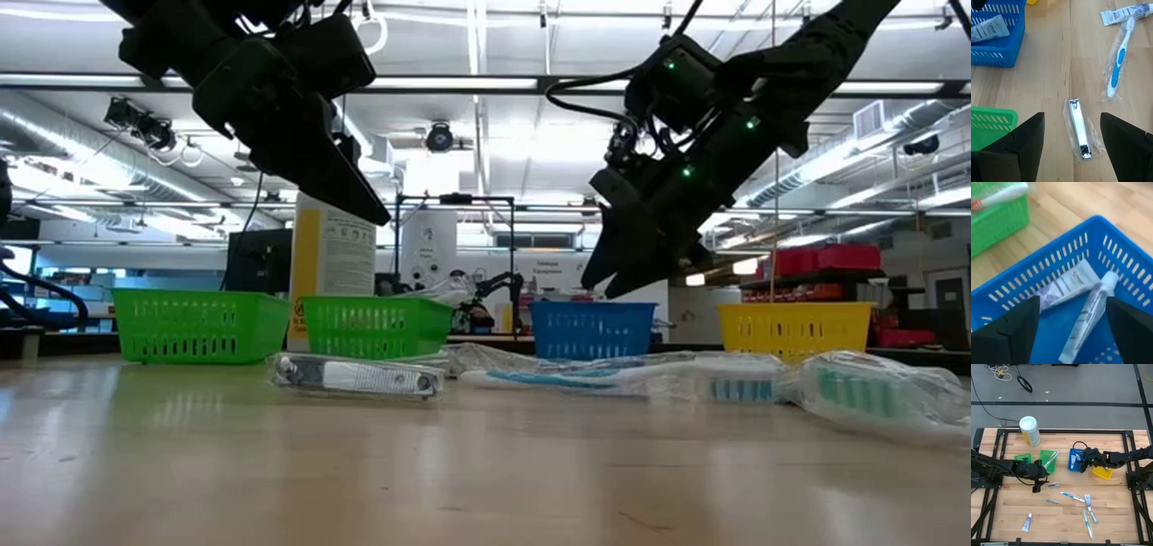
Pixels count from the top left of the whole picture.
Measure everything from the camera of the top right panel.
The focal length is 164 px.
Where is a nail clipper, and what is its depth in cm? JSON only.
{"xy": [1078, 128], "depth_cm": 20.9}
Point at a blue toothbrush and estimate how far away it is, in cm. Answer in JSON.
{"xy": [1117, 60], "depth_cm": 25.4}
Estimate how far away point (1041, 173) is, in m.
0.19
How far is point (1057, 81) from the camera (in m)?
0.25
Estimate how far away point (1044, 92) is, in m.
0.24
